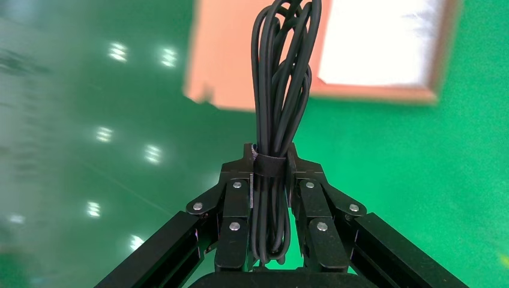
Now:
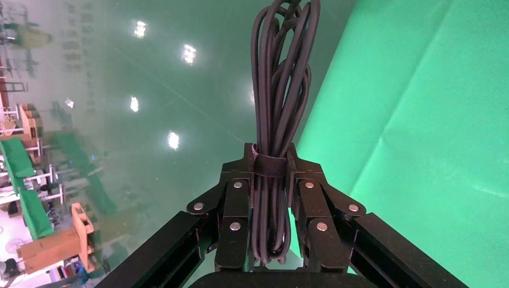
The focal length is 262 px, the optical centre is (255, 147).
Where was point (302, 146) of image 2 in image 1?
hidden
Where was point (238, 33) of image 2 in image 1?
[192, 149]
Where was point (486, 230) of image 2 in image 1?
out of view
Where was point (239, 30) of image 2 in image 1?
[192, 146]
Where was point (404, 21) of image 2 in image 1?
[318, 136]
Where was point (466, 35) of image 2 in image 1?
[361, 144]
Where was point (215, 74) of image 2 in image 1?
[174, 184]
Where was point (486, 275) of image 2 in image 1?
out of view
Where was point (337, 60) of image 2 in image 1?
hidden
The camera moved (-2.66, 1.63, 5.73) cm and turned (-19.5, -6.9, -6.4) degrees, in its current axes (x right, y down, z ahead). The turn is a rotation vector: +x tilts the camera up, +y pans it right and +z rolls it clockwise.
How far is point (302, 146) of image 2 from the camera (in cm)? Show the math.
Match in image 1: hidden, so can't triangulate
Depth by eye ≈ 45.9 cm
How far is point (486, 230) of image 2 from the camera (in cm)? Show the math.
Match in image 1: out of view, so can't triangulate
Depth by eye ≈ 31.9 cm
